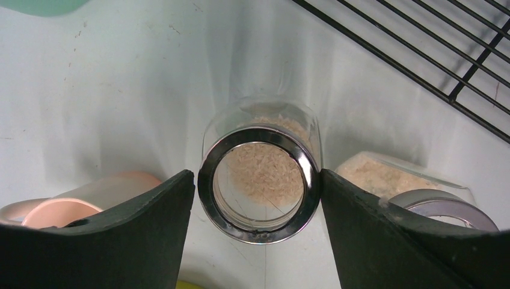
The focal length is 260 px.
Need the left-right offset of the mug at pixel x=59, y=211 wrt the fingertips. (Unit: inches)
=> 5.7 left
